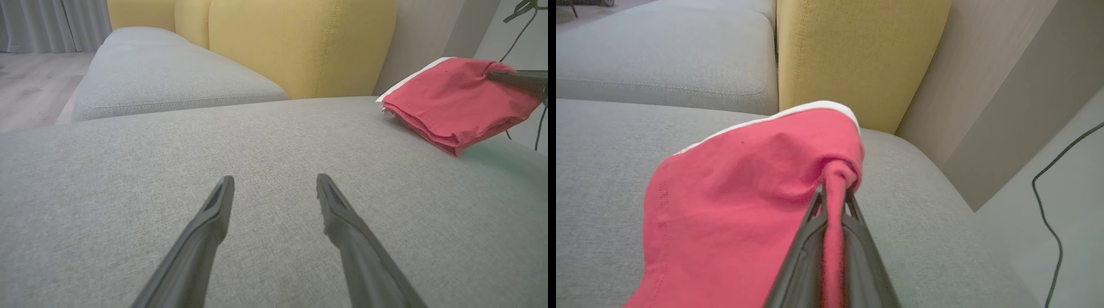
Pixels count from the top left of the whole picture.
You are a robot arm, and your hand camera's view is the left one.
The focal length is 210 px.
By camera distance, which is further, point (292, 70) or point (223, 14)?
point (223, 14)

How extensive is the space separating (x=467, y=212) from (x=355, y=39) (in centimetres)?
57.1

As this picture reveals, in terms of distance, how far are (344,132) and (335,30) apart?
1.373 feet

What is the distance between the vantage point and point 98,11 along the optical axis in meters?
2.50

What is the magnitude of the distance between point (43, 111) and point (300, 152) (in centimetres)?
161.1

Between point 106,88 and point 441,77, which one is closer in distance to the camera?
point 441,77

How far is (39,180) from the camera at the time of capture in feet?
0.54

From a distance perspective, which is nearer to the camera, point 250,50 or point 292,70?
point 292,70

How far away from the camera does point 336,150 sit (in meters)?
0.25

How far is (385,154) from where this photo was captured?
260 mm

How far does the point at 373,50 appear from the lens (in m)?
0.65

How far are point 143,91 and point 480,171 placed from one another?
627 millimetres

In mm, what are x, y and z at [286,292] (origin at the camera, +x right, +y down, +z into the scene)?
(7, 75, 119)

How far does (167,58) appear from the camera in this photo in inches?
26.90

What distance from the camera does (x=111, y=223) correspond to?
0.14 metres

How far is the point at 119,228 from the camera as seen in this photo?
0.14m

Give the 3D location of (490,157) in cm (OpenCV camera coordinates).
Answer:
(33.8, -1.0, 31.2)
